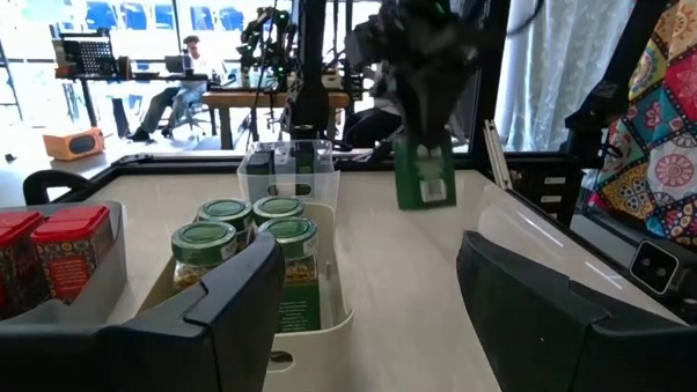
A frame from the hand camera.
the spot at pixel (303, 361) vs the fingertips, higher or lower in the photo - lower
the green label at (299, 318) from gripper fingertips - 20.3 cm
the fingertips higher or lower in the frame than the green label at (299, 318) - higher
